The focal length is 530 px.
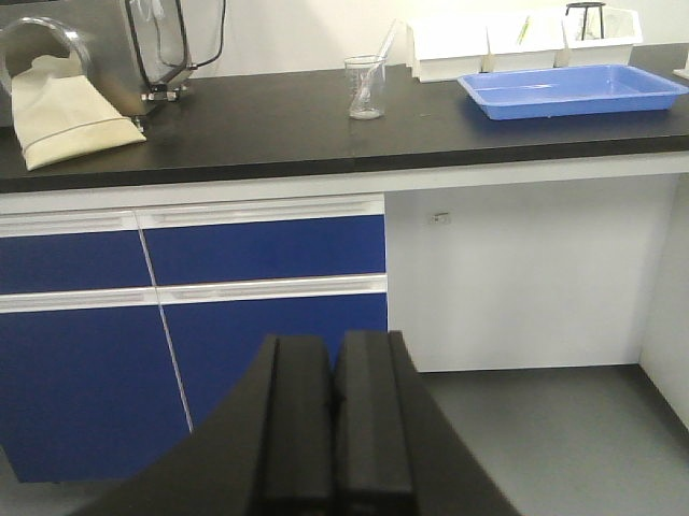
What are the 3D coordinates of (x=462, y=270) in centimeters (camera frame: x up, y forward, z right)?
(-8.0, 125.1, 29.8)

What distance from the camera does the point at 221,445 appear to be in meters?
0.075

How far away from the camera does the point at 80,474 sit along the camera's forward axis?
1.037 meters

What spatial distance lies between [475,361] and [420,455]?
1368 mm

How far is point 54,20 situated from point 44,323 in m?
0.499

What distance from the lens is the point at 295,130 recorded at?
89.7cm

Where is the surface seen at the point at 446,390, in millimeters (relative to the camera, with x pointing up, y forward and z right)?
(-387, 1330, 275)

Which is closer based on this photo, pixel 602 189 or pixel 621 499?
pixel 621 499

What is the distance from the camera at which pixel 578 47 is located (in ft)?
3.594

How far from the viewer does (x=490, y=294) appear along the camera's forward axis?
4.197 feet

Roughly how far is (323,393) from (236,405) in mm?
16

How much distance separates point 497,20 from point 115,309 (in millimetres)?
1075

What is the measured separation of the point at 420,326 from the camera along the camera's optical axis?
1.323 meters

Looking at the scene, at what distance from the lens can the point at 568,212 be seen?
3.884 feet

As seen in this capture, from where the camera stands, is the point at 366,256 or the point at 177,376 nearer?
the point at 366,256

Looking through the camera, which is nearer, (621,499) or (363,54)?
(621,499)

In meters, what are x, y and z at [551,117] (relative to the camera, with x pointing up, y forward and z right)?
(0.190, 0.847, 0.342)

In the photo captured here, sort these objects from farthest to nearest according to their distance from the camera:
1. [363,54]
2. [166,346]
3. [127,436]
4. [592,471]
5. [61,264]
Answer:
[363,54], [592,471], [127,436], [166,346], [61,264]

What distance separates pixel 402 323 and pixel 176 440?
0.587 m

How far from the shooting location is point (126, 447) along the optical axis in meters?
1.008

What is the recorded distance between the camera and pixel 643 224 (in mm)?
1195

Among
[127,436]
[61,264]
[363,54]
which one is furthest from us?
[363,54]

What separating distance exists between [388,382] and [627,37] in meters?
1.276
